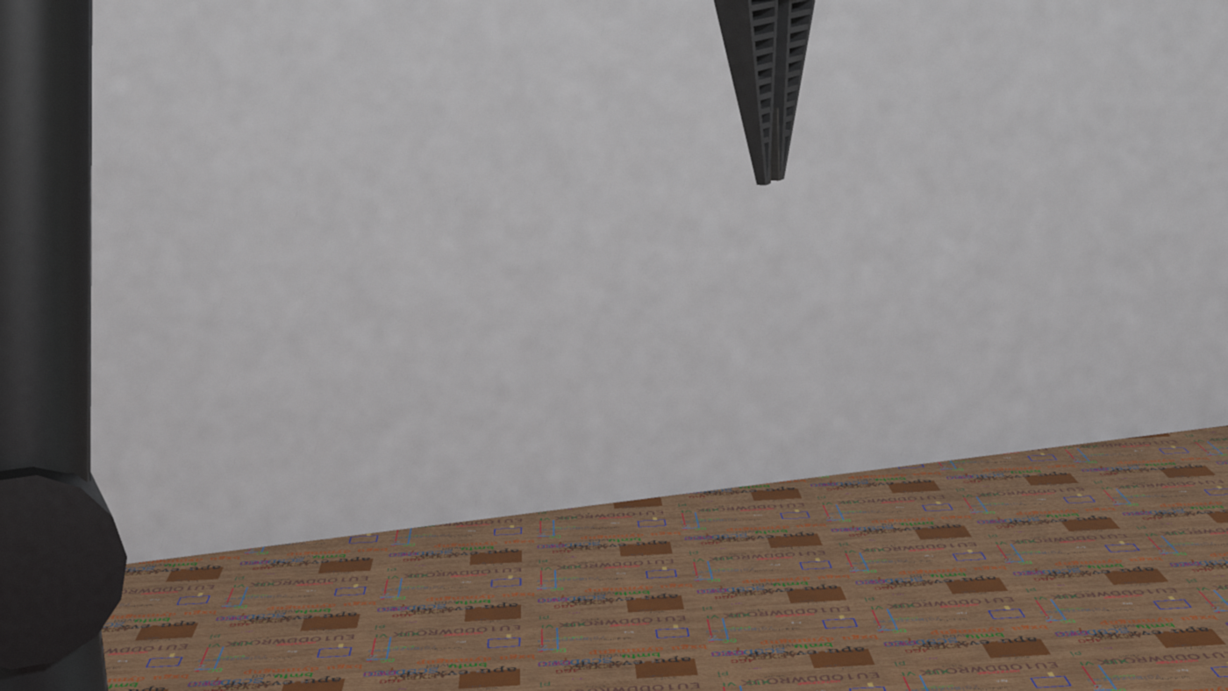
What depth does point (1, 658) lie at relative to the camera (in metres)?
0.751

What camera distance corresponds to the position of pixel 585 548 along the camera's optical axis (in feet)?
11.510

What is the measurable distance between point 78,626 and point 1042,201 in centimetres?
330.3

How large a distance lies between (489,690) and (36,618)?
7.204ft

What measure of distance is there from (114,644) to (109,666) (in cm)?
9.7

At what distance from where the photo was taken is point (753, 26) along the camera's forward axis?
1.016 m

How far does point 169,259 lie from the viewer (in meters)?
3.435

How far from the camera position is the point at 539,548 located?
351.9cm

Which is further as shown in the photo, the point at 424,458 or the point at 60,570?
the point at 424,458

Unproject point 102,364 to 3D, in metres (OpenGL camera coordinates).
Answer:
(-0.924, -0.034, -3.446)

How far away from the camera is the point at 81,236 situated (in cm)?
75.4

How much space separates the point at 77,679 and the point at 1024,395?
3.336 meters

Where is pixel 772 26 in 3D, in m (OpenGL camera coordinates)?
(0.086, 0.173, -1.036)

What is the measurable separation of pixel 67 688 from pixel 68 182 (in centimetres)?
20.7

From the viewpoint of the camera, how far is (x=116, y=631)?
3210 mm

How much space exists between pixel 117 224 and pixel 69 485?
274.8 cm

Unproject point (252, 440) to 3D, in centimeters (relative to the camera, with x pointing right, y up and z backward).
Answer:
(-67.2, -17.7, -354.7)

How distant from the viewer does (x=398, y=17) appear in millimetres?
3446

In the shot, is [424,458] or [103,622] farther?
[424,458]

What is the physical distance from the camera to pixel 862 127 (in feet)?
12.210
